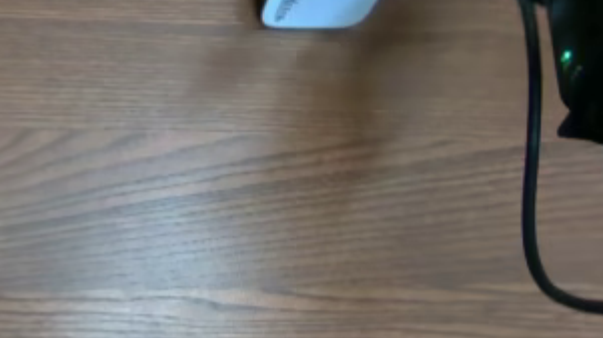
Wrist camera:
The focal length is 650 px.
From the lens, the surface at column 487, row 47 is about 61.1 centimetres away.
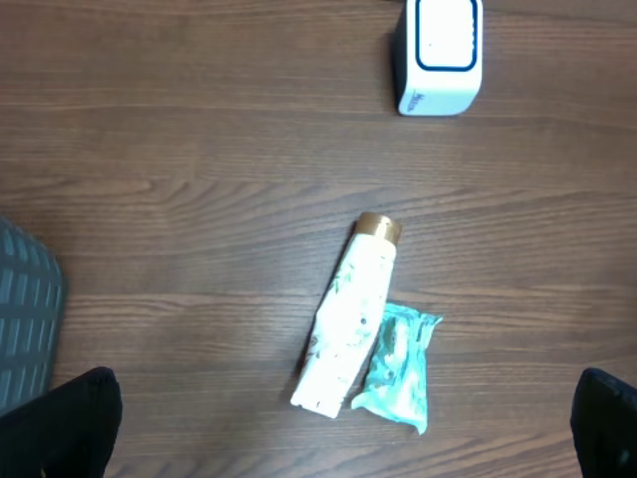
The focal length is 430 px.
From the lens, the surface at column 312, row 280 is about 47.3 centimetres away.
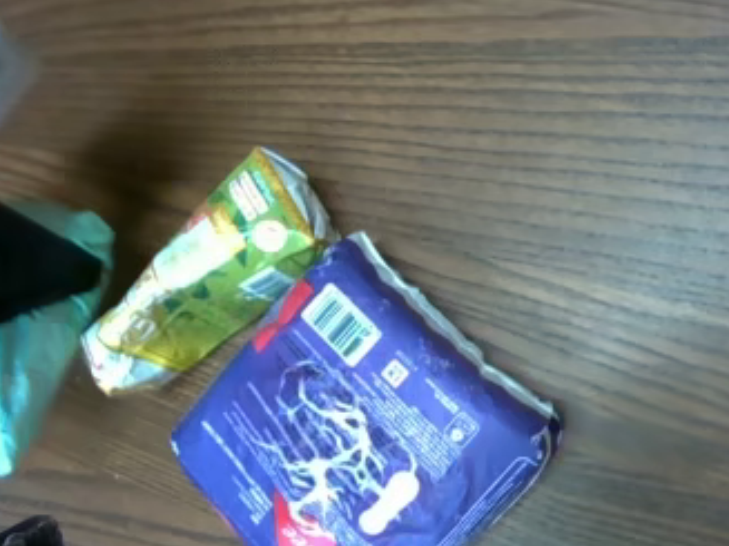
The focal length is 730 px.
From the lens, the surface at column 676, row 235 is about 30.3 centimetres away.
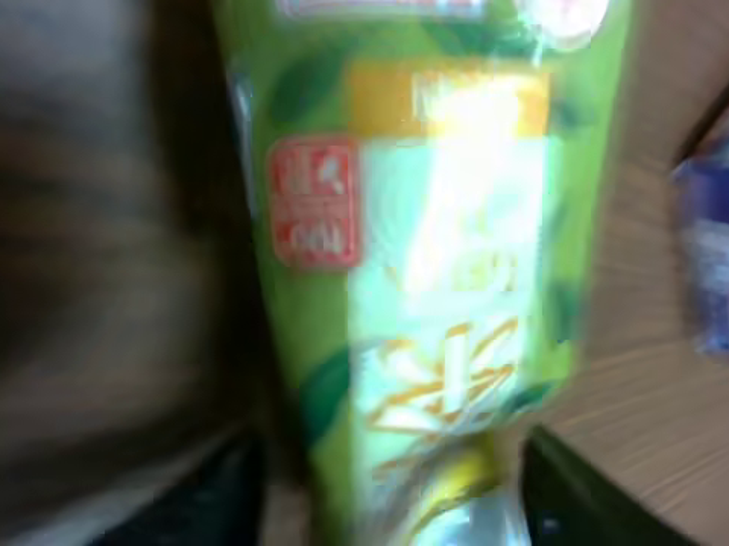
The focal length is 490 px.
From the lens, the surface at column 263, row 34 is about 6.2 centimetres away.
